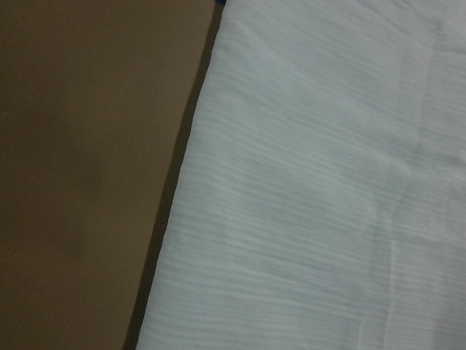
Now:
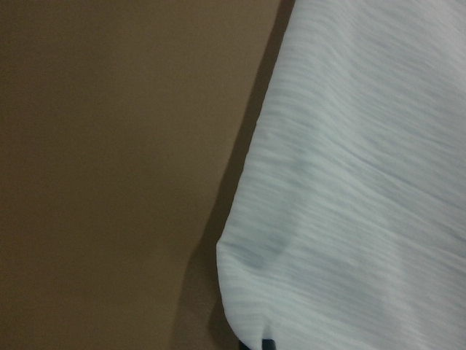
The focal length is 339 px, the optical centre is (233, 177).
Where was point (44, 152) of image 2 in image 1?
out of view
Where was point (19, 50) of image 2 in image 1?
out of view
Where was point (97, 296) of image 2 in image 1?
out of view
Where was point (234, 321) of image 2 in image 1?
out of view
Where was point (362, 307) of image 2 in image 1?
out of view
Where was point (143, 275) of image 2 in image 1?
out of view
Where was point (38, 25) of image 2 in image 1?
out of view
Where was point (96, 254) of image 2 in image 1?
out of view
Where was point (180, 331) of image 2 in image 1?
out of view
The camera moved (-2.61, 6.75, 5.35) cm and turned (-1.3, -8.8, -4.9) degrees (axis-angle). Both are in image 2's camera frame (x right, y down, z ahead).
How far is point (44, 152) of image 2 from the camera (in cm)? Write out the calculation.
Match in image 1: out of view, so can't triangulate
Estimated depth ≈ 16.3 cm
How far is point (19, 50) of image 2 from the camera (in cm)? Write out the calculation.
Match in image 1: out of view, so can't triangulate
Estimated depth ≈ 16.1 cm
